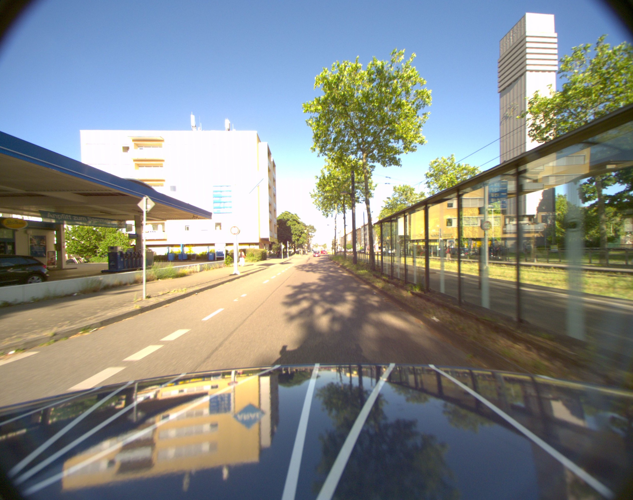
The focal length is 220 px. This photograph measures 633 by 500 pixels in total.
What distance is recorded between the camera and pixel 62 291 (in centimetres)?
748

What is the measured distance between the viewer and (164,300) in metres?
7.39

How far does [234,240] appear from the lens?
34.5m

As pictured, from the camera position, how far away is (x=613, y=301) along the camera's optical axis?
19.1ft

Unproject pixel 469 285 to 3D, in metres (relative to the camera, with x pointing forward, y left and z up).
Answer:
(7.07, -4.82, -1.03)

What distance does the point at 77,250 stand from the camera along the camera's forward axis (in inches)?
1123

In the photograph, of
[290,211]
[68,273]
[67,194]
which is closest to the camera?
[67,194]

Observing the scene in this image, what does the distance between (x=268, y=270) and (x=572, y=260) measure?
18.1 meters

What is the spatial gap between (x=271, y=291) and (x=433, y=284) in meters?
6.21

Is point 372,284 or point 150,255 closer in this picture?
point 372,284

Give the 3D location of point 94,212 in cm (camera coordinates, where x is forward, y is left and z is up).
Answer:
(1635, 1644, 297)

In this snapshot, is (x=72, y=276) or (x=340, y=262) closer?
(x=72, y=276)

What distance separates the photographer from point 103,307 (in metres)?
6.56

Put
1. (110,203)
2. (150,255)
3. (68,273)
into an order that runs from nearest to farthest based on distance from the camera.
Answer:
(110,203) < (68,273) < (150,255)

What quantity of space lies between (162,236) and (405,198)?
1479 inches

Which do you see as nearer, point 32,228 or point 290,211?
point 32,228

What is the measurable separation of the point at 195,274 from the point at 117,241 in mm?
23441

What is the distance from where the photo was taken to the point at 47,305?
22.3 ft

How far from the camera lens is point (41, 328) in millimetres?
4850

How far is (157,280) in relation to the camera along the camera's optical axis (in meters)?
11.6

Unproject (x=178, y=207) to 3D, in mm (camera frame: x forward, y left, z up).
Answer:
(16174, 10158, 3247)

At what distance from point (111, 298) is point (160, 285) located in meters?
2.87

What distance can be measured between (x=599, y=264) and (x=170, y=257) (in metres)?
39.9
